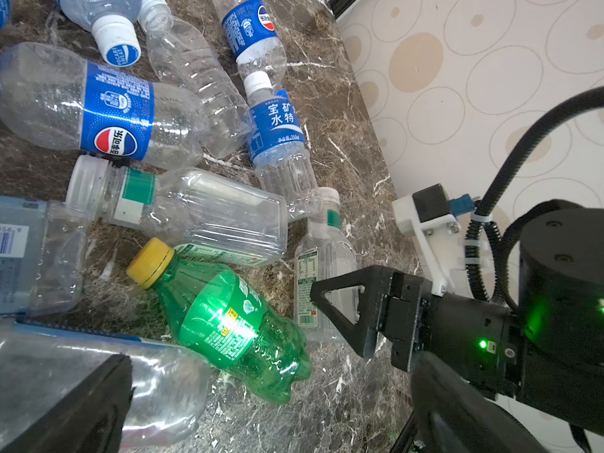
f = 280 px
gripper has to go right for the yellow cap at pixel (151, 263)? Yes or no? No.
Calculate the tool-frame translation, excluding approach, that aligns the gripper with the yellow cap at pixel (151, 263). Left by 7.6 centimetres / down by 2.3 centimetres.
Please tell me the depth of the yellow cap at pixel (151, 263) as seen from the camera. 18.4 centimetres.
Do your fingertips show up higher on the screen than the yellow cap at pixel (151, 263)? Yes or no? No.
